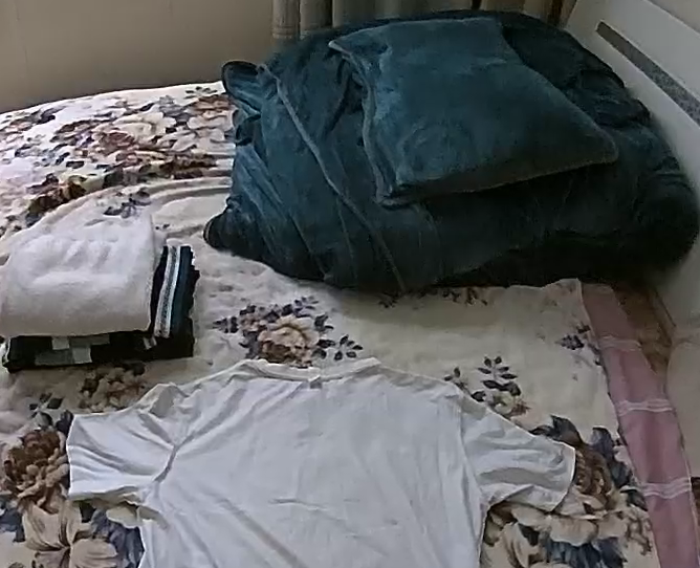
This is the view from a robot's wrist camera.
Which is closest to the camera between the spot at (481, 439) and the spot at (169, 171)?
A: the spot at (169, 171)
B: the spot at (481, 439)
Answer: B
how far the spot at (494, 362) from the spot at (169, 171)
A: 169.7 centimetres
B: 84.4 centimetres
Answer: B
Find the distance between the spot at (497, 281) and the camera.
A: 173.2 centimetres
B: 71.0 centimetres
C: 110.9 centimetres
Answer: C
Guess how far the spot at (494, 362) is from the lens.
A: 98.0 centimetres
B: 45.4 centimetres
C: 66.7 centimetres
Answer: A
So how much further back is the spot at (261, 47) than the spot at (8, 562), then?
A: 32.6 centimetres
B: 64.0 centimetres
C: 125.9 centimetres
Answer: C
